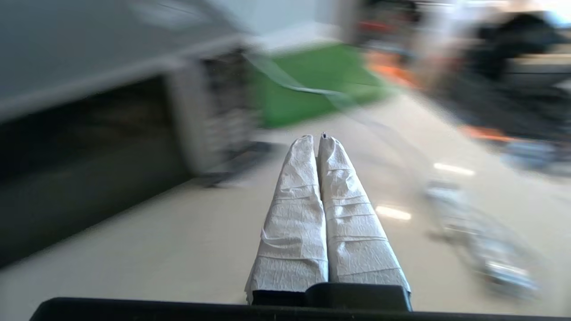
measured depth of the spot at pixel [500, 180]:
0.593 m
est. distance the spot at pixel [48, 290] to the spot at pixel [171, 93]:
0.372 m
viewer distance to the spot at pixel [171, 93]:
0.407 m
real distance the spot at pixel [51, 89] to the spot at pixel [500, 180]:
0.784 m
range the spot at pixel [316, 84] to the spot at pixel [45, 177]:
0.617 m
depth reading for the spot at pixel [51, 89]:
0.351 m
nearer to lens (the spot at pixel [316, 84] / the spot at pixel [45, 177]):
the spot at pixel [45, 177]
